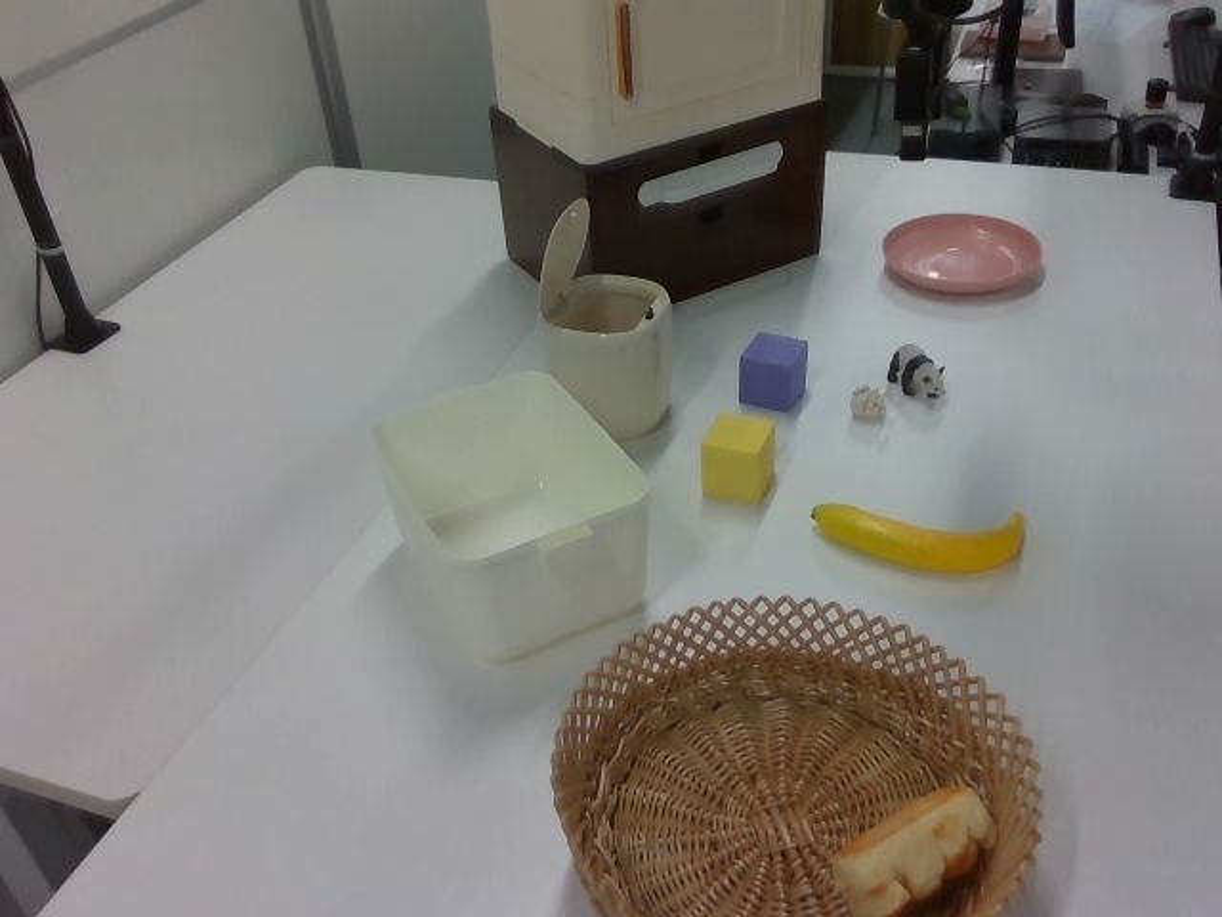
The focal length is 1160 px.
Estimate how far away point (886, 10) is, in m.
0.97
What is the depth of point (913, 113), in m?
0.97
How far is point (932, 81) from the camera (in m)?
0.98
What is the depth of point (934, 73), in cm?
98.0
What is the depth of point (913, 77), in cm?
96.0
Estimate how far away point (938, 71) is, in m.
0.98
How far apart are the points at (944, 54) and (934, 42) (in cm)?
1.4
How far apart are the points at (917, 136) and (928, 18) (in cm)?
9.5
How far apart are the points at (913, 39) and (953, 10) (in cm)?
3.7
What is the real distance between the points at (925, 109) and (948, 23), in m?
0.13
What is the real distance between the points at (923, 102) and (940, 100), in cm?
12.5
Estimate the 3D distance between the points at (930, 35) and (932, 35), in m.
0.002
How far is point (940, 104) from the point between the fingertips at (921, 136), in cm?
4.6
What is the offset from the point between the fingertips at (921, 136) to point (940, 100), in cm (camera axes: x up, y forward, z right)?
3.8, 1.7, 2.2
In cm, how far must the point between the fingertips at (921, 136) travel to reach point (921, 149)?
5.1
